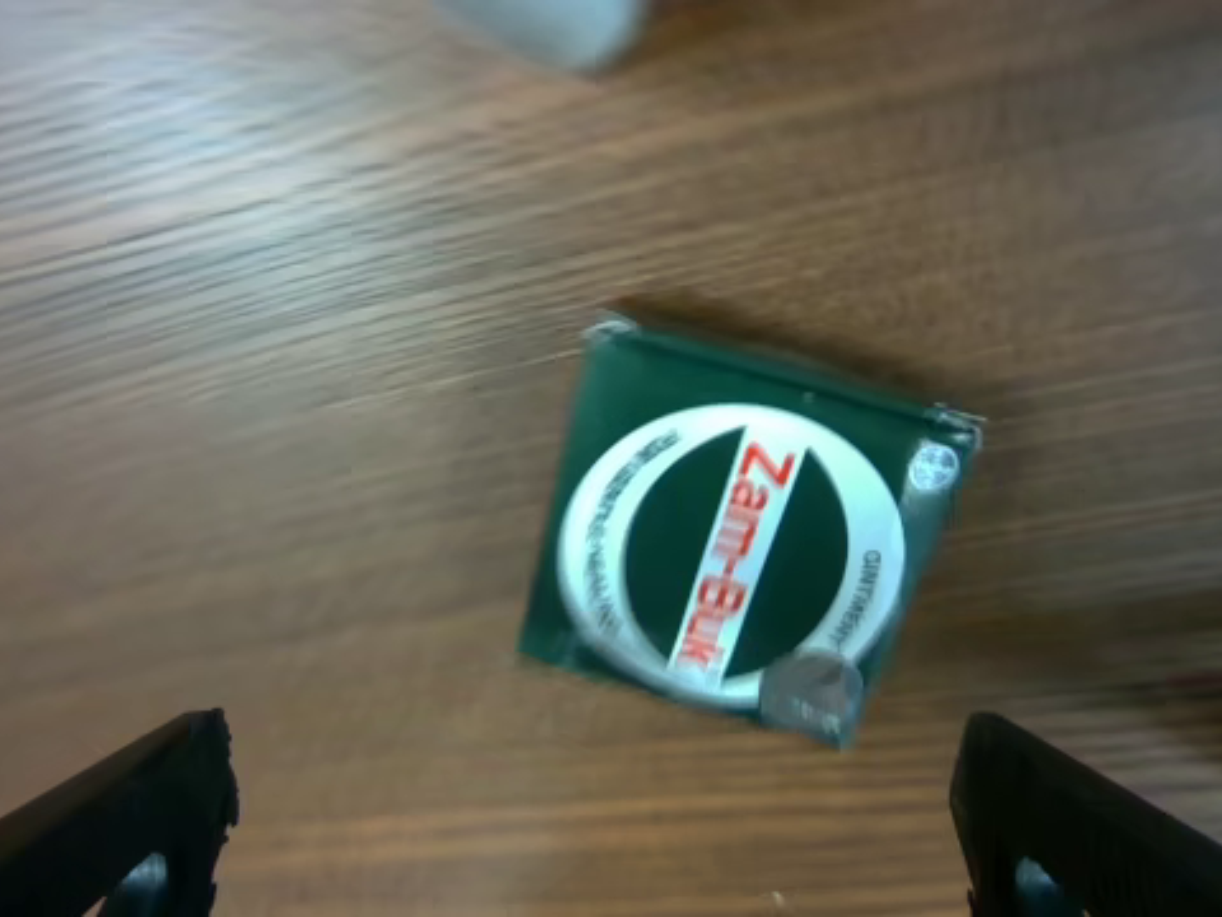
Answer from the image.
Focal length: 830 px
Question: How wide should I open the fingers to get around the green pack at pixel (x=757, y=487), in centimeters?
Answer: 6.1

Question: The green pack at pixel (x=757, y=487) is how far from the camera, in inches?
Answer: 5.2

